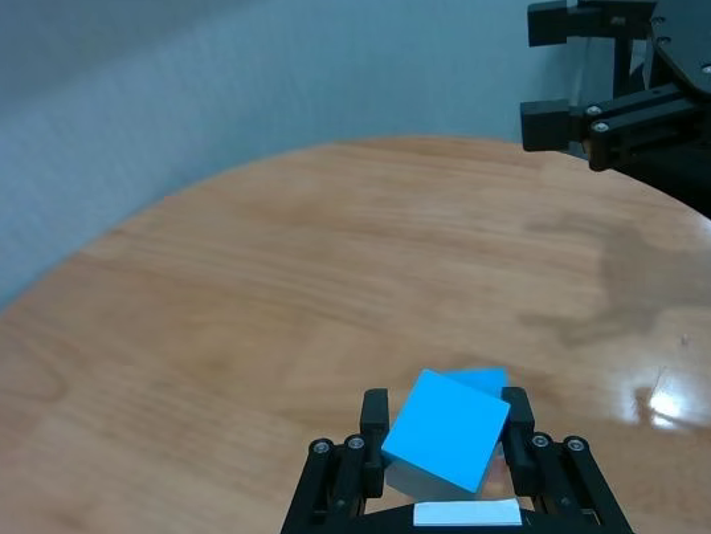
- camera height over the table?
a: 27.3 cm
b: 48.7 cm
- a
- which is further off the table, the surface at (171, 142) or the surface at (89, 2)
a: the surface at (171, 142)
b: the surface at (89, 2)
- b
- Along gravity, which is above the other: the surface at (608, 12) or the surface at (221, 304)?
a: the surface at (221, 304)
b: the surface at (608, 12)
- b
